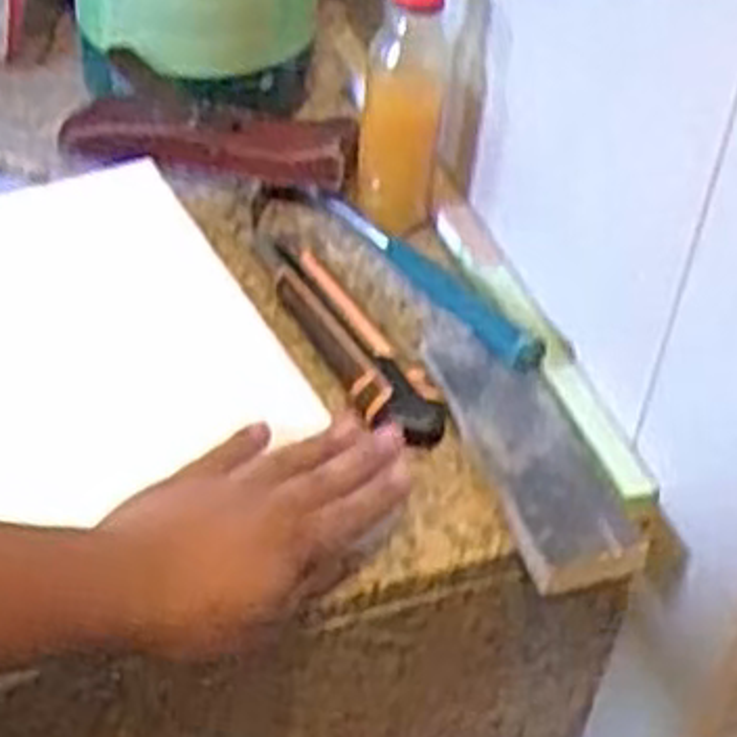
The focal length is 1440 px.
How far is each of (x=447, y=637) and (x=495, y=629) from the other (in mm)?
30

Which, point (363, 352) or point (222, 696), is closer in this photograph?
point (222, 696)

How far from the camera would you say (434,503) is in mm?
797

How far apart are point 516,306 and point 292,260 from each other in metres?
0.14

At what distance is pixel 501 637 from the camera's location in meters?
0.82

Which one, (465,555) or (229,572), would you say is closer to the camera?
(229,572)

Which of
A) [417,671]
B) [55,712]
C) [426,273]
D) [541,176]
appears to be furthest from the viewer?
[541,176]

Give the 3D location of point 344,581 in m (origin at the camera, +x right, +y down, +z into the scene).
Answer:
(-0.012, 0.109, 0.740)

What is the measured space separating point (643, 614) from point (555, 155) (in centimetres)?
44.6

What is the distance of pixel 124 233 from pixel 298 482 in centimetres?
30.2

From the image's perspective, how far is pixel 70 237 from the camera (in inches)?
37.96

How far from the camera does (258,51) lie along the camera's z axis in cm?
100.4

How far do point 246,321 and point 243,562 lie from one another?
23.2 centimetres

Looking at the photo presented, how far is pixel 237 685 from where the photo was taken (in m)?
0.75

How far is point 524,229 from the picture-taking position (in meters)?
1.19

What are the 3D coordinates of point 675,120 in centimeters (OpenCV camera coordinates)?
(21.9, -17.7, 101.3)

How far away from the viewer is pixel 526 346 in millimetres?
840

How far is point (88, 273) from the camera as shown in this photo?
96.9 cm

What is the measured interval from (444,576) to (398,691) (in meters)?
0.10

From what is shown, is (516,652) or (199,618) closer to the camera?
(199,618)

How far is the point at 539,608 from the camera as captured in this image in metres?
0.81

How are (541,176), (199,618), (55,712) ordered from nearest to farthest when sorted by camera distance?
(199,618), (55,712), (541,176)

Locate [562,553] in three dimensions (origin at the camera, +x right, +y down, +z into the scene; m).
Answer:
(0.100, 0.096, 0.739)
